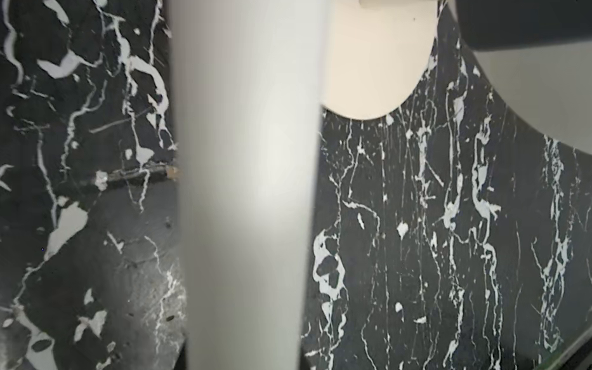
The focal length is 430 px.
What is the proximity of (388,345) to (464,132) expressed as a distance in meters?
0.157

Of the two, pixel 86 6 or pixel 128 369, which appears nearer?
pixel 86 6

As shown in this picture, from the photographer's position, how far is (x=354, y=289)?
0.293 metres

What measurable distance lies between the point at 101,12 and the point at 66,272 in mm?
102

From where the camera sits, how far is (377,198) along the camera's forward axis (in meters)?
0.292

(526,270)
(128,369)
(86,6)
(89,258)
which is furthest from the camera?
(526,270)

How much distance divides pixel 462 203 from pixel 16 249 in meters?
0.310

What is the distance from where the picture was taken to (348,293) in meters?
0.289

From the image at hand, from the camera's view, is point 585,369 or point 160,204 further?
point 585,369

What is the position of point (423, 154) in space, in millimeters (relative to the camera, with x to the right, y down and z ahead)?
(88, -23, 318)

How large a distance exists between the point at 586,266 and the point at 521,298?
0.146 m

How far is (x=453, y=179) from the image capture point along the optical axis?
34.7 centimetres

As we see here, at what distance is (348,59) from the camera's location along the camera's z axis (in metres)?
0.248

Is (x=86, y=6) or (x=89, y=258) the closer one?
(x=86, y=6)

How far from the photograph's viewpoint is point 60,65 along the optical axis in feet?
0.508

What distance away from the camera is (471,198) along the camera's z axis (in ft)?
1.206

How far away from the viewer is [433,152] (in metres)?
0.324

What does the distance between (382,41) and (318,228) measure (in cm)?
11.5

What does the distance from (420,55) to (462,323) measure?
0.213 m

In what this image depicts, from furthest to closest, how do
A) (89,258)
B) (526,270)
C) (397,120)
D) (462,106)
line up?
(526,270) → (462,106) → (397,120) → (89,258)

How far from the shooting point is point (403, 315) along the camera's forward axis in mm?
331

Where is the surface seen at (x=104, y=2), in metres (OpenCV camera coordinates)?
(-0.080, -0.071, 0.160)

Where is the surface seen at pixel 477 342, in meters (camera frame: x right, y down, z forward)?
(0.148, 0.119, 0.405)
